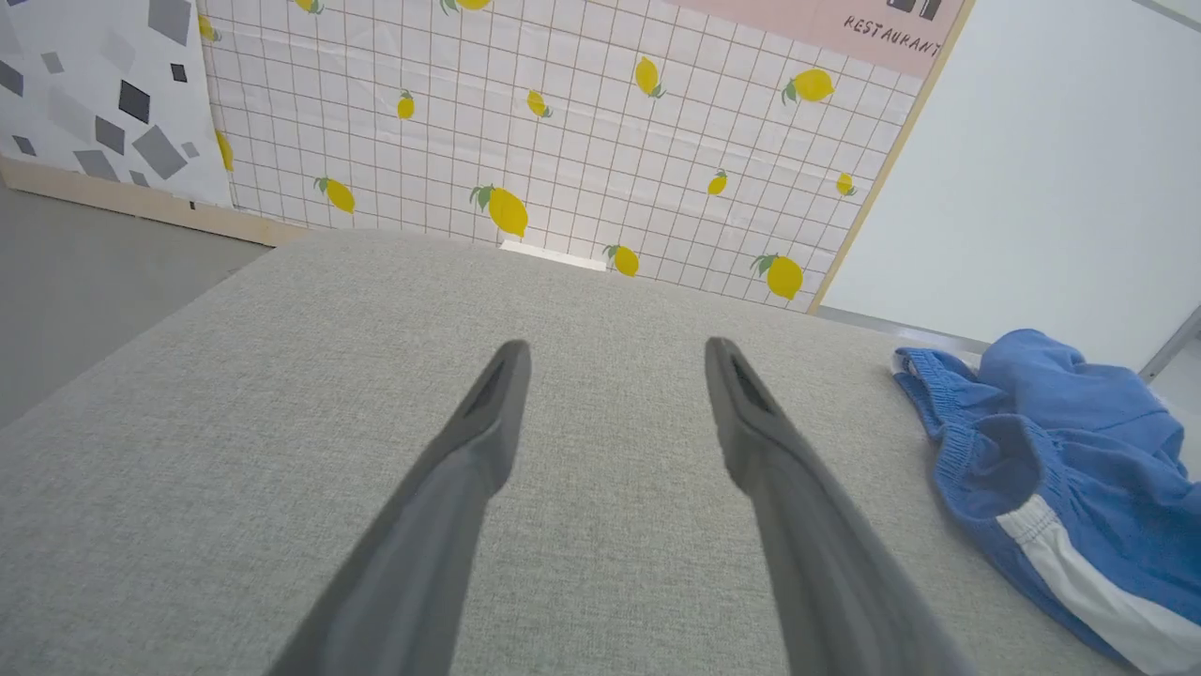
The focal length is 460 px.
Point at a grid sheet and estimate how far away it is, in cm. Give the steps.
Position in the image: (398, 104)
Edges: (208, 66), (873, 180)
Size in the image = √((873 - 208)² + (180 - 66)²) = 675 px
Real size ≈ 122.4 cm
Depth = focal length × real size / size in the image = 460 × 122.4 / 675 = 83.4 cm
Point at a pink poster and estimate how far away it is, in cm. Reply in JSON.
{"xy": [886, 31], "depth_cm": 72.8}
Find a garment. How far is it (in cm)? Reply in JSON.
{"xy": [1070, 491], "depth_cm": 22.5}
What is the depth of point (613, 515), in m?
0.216
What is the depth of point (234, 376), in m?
0.255
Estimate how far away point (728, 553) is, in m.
0.211
